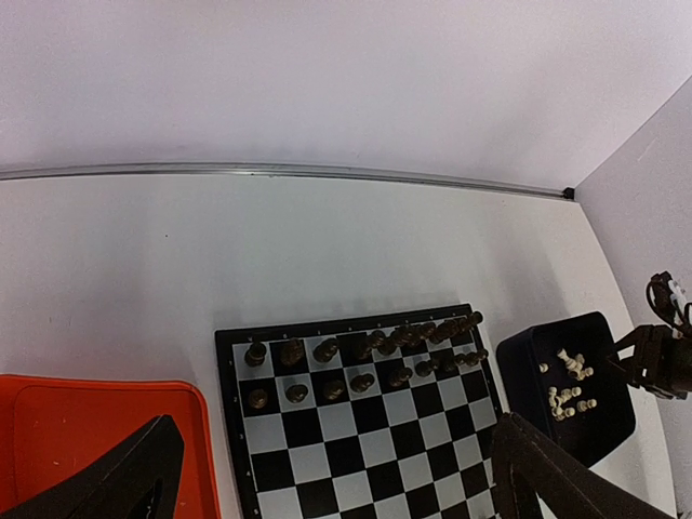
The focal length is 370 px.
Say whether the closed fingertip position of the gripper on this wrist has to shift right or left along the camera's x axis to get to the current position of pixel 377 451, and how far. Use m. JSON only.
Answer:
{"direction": "right", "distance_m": 0.038}

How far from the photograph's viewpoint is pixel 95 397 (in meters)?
0.251

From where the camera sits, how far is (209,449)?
0.734 ft

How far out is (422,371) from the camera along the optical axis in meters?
0.338

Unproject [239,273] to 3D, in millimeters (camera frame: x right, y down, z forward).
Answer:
(-96, 19, 357)

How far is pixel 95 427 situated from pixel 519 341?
1.417 ft

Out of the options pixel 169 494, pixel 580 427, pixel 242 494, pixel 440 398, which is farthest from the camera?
pixel 580 427

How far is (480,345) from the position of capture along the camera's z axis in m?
0.386

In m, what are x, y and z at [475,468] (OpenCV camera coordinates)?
(0.140, 0.215, 0.308)

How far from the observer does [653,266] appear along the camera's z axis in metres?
0.513

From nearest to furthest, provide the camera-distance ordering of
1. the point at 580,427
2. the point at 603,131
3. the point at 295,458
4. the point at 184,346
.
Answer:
the point at 295,458
the point at 184,346
the point at 580,427
the point at 603,131

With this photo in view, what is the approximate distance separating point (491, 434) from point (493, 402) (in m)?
0.036

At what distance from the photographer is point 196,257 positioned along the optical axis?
0.350 meters

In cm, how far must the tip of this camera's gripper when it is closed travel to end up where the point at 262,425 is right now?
21.4

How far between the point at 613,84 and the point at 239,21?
541 millimetres

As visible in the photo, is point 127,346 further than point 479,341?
No

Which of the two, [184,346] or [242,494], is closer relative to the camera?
[242,494]

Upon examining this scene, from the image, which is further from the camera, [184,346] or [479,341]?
[479,341]

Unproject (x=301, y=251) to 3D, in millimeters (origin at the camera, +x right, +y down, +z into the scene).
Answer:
(-37, -3, 391)

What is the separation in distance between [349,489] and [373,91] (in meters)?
0.406

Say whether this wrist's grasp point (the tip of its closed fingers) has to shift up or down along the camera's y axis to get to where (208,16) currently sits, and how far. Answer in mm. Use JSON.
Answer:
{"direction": "up", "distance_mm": 265}

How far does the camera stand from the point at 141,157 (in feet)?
1.290

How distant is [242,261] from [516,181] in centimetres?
51.9

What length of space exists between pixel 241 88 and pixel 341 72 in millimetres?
107

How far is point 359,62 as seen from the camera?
0.353 metres

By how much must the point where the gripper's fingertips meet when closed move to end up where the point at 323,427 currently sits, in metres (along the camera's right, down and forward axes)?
(-0.010, 0.096, 0.199)

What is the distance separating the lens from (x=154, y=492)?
77 mm
